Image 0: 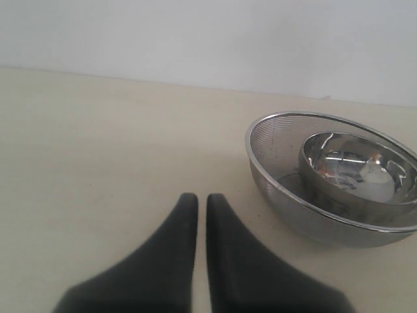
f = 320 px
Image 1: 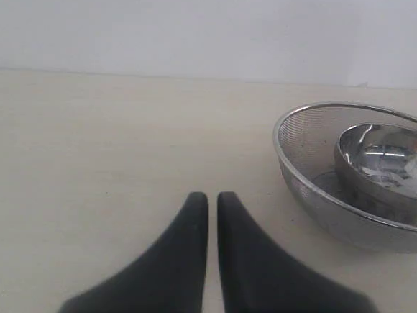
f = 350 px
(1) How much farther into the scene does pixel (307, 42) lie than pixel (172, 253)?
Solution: About 55.8cm.
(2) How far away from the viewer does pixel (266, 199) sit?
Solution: About 38.1cm.
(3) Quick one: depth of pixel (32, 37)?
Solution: About 63.5cm.
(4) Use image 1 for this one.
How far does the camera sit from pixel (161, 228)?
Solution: About 33.8cm.
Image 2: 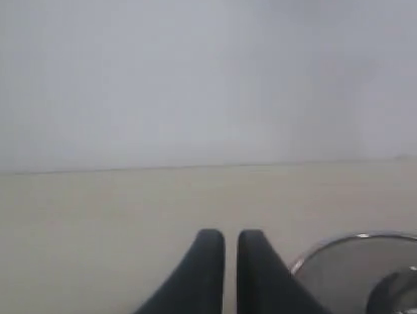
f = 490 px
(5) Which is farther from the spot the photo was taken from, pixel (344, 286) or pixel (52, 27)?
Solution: Pixel (52, 27).
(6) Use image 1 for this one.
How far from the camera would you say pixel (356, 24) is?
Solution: About 61.8cm.
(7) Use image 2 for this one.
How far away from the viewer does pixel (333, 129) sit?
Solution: About 66.8cm.
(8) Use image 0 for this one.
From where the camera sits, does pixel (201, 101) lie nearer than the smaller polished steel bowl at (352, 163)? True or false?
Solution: False.
